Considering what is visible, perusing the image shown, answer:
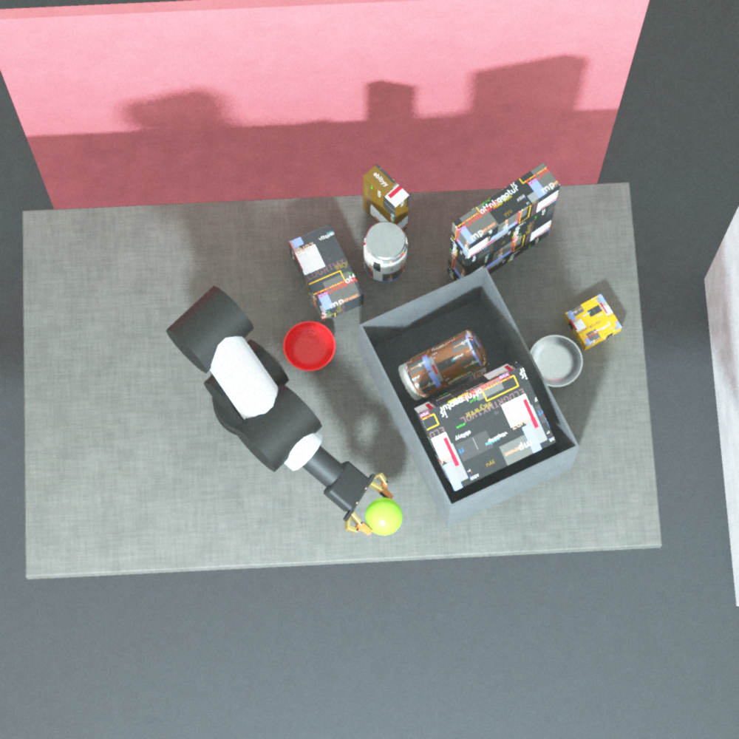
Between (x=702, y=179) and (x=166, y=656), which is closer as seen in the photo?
(x=166, y=656)

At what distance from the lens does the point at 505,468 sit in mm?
4136

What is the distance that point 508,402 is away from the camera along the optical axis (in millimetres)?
3959

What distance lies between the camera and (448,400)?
12.961 ft

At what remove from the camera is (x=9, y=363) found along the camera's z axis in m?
4.888

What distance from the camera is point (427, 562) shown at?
4.766m

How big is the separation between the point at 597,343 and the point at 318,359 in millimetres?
535

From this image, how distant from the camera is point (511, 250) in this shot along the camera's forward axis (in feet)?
13.765

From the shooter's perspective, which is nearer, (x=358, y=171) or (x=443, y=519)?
(x=443, y=519)

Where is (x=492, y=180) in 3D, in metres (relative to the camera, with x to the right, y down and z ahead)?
(0.271, -0.415, 4.840)

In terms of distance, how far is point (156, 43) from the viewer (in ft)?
13.357

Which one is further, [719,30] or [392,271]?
[719,30]

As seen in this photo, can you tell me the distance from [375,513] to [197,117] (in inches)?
37.94

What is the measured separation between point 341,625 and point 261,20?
4.587 feet

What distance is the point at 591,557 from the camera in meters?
4.770

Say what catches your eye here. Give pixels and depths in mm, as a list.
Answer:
- jar [385,251]: 4119 mm
- bowl [309,346]: 4201 mm

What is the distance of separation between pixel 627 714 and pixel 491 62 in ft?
4.700

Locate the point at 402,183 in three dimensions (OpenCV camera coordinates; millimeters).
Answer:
(72, -408, 4829)
